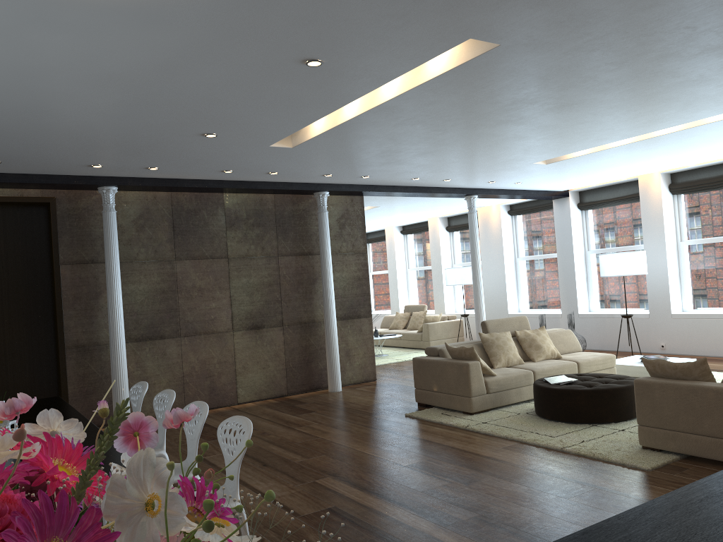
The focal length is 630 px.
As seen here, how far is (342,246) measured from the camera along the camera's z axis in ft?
31.4

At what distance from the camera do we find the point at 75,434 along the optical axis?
0.57 m

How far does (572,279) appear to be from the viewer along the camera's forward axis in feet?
39.0

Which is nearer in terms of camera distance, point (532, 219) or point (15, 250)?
point (15, 250)

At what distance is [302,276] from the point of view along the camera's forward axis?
9162 mm

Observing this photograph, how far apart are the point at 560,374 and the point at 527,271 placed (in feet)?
19.6

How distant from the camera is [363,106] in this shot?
5420mm

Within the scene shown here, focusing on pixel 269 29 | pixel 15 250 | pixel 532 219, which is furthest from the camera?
pixel 532 219

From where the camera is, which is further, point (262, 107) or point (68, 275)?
point (68, 275)

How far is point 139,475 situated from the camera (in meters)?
0.40

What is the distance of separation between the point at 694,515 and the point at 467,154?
653cm

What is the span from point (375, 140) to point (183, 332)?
3.68 metres

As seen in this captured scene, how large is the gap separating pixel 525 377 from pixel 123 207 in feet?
17.5

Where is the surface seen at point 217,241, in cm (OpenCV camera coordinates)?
(-196, -41, 849)

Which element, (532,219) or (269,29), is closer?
(269,29)

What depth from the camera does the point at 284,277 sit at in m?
9.00

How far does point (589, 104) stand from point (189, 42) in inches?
145

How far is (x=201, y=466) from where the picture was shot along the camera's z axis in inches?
220

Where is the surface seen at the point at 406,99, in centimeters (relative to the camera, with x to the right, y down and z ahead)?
(37, -140, 511)

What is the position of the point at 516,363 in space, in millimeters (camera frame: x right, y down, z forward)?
(1896, 1127, 7662)

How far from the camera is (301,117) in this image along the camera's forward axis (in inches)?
214

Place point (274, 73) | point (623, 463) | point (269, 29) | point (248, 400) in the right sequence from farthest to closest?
point (248, 400), point (623, 463), point (274, 73), point (269, 29)

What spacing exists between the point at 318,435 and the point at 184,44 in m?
4.13
